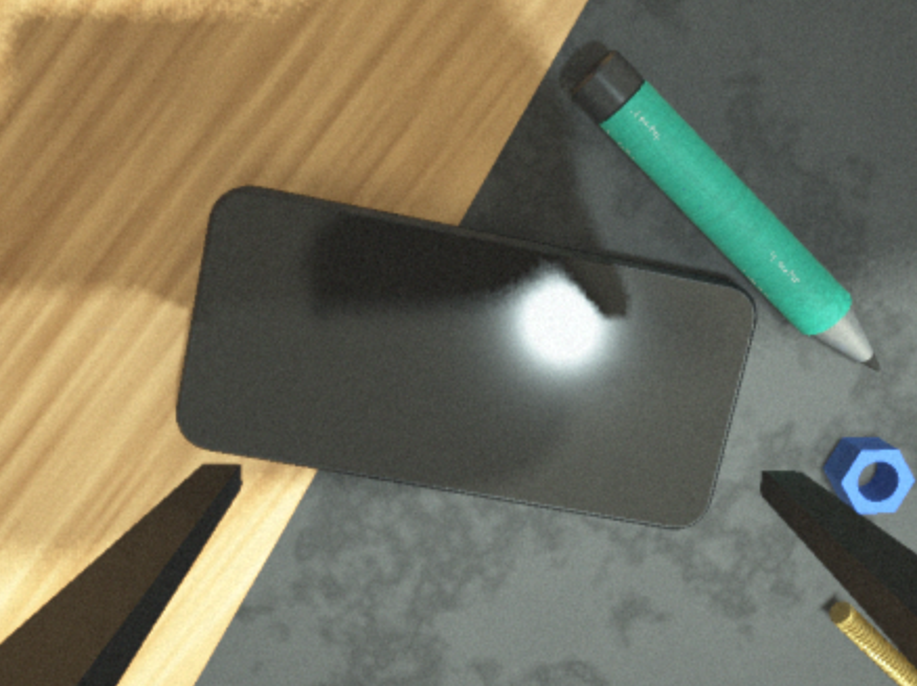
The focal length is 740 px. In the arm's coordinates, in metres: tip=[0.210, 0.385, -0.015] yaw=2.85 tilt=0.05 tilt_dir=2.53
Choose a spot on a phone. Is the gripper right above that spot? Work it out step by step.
Phone: at (461, 360)
Spot straight below the gripper: (475, 369)
Offset right in the picture: about -0.004 m
Offset up in the picture: about 0.002 m
Picture right, in the arm's axes = (cos(yaw), sin(yaw)) = (cos(2.85), sin(2.85)) = (-0.958, 0.287)
Picture up, in the arm's axes = (-sin(yaw), cos(yaw)) = (-0.287, -0.958)
Move = offset right * picture right + offset up * picture up = -0.004 * (-0.958, 0.287) + 0.002 * (-0.287, -0.958) = (0.003, -0.003) m
New position = tip + move = (0.210, 0.385) + (0.003, -0.003) = (0.213, 0.382) m
Distance to move = sqrt(0.003^2 + (-0.003)^2) = 0.004 m
Lined up (within 0.02 m)? 0.004 < 0.02, so yes
